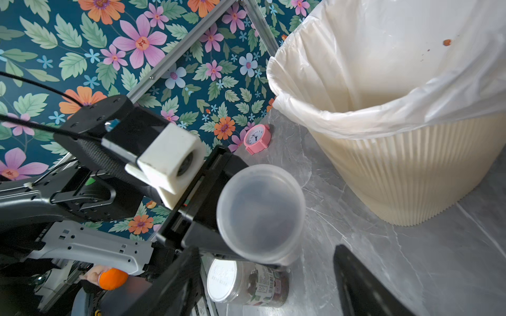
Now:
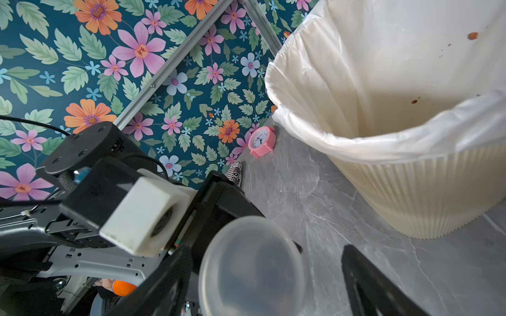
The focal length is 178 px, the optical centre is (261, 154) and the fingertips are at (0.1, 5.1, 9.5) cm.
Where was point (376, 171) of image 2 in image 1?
[363, 147]
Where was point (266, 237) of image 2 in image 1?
[274, 188]
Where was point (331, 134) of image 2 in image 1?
[327, 111]
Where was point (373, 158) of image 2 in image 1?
[361, 131]
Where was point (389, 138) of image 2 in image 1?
[374, 110]
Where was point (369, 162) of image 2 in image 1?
[358, 137]
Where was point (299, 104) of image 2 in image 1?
[297, 95]
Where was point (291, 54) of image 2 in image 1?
[290, 50]
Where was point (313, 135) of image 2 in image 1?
[311, 113]
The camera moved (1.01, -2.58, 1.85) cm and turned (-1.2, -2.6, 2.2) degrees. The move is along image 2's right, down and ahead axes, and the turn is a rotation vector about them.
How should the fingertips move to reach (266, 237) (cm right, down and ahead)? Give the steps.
Match in image 1: (274, 188)
Lens distortion: small
With the camera's turn undone = (274, 188) rotated by (1.2, 2.6, -2.2) degrees = (283, 184)
Parallax in y = 184 - 237 = -53 px
Pixels from centre = 184 - 154 = 30 px
Depth = (focal length × move down - pixels from centre × move ahead) / parallax = (178 × (-2.58) - 30 × 1.85) / (-53) = (-459.24 - 55.5) / (-53) = -514.74 / (-53) = 9.7 cm
Right of the camera ≈ 0.3 cm
Down from the camera ≈ 4.3 cm
From the fingertips = (right, down, depth) - fingertips = (0.3, 4.3, 9.7) - (0.1, 5.1, 9.5) = (0.2, -0.8, 0.2) cm
Between the fingers? maybe
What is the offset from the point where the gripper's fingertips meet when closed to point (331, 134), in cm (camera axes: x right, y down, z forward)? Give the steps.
Match in image 1: (327, 111)
Lens distortion: small
With the camera's turn undone = (327, 111) rotated by (1.2, 2.6, -2.2) degrees = (335, 103)
Parallax in y = 103 - 134 = -31 px
Pixels from centre = 103 - 154 = -51 px
Depth = (focal length × move down - pixels from centre × move ahead) / parallax = (178 × (-2.58) - (-51) × 1.85) / (-31) = (-459.24 - (-94.35)) / (-31) = -364.89 / (-31) = 11.8 cm
Right of the camera = (x - centre x) × depth / focal length = (331 - 261) × 11.8 / 178 = 4.6 cm
Down from the camera = (y - centre y) × depth / focal length = (134 - 154) × 11.8 / 178 = -1.3 cm
From the fingertips = (right, down, depth) - fingertips = (4.6, -1.3, 11.8) - (0.1, 5.1, 9.5) = (4.5, -6.4, 2.3) cm
Between the fingers? no
